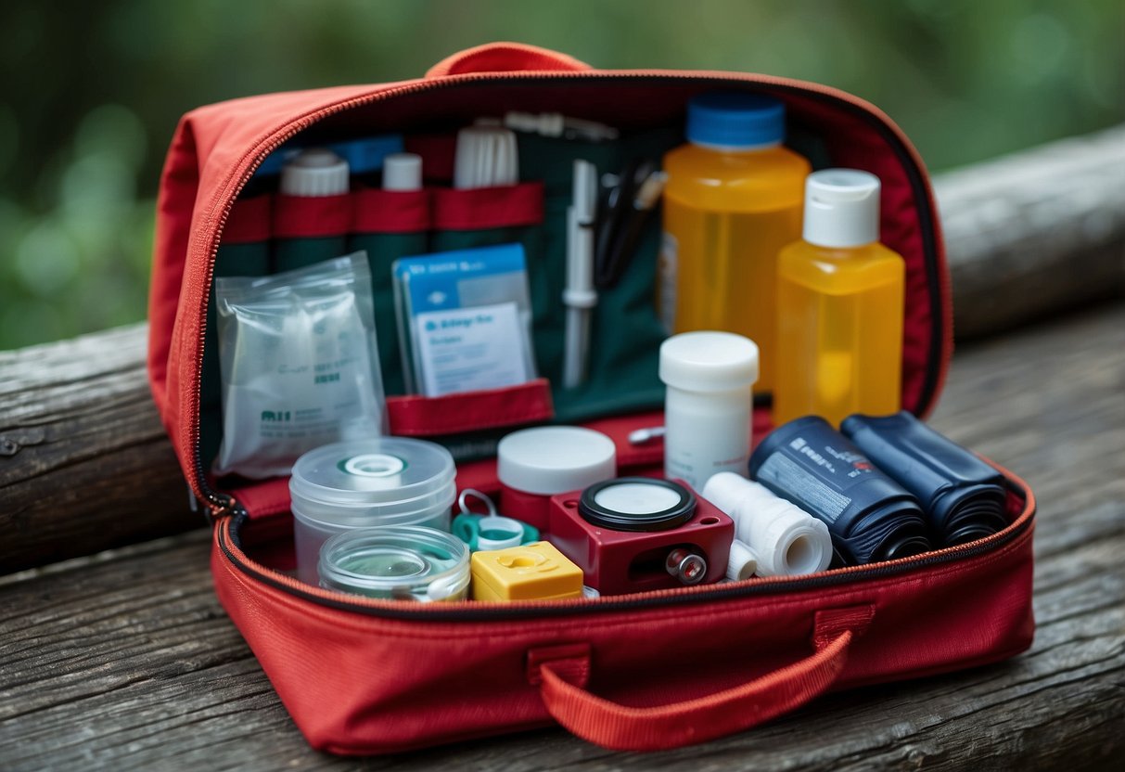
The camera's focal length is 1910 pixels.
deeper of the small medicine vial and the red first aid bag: The small medicine vial.
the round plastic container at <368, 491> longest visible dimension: 5.2 cm.
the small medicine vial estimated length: 5.1 cm.
